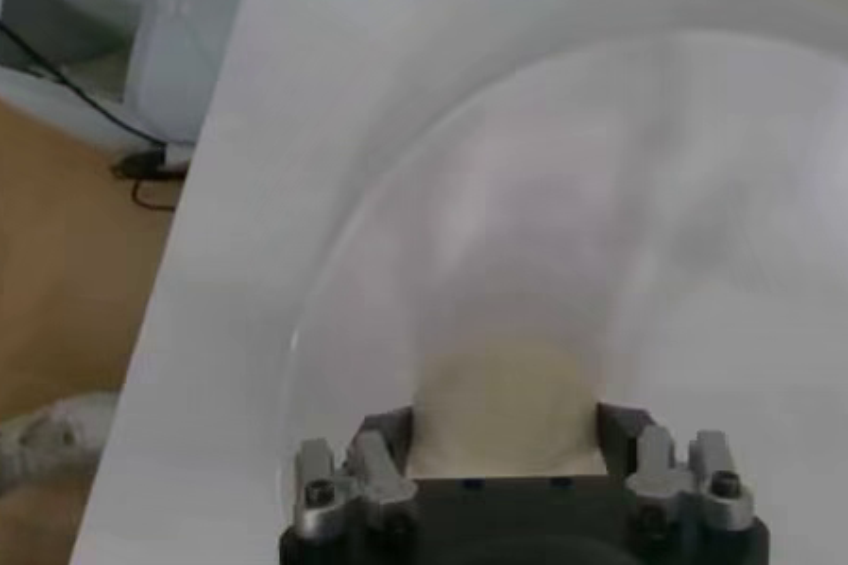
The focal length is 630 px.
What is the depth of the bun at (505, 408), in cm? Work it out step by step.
True size ~ 6.7 cm
Endpoints: (414, 408), (595, 408)
Size in pixels = 595 - 414 = 181 px
Depth = focal length * true size / size in pixels = 630 * 6.7 / 181 = 23.3 cm
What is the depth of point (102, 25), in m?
0.854
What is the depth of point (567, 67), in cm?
23.4
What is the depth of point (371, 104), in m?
0.259
